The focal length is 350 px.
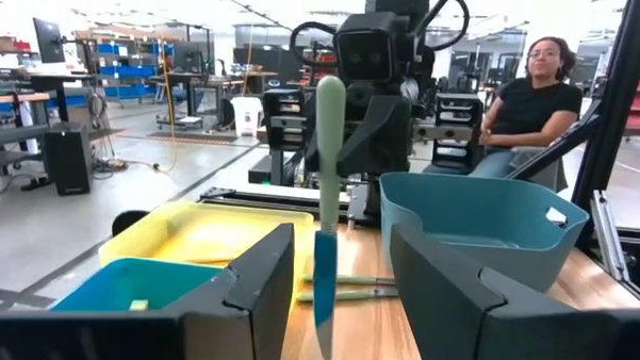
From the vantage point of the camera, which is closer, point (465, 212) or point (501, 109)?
point (465, 212)

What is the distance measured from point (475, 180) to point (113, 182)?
3.695 meters

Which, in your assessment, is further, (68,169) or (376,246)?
(68,169)

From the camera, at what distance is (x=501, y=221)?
632mm

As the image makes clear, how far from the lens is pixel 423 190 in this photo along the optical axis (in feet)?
2.086

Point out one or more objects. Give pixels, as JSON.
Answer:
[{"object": "green-handled knife", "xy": [326, 251]}]

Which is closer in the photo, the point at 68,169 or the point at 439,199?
the point at 439,199

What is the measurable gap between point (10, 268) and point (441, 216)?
2.465 metres

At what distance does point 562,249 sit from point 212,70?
586.0 cm

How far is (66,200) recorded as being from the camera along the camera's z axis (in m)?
2.953

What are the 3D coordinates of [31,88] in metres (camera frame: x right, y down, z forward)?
(-2.911, -0.918, 3.398)

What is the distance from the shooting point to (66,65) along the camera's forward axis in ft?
12.220

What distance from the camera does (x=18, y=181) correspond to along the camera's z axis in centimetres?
333.6

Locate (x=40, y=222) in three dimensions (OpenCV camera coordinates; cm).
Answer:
(-211.1, 31.8, 255.2)

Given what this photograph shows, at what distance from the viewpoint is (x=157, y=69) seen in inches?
229.99

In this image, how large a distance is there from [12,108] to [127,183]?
142.1 cm

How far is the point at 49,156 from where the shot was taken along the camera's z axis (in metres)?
3.005

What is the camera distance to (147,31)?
5376 mm
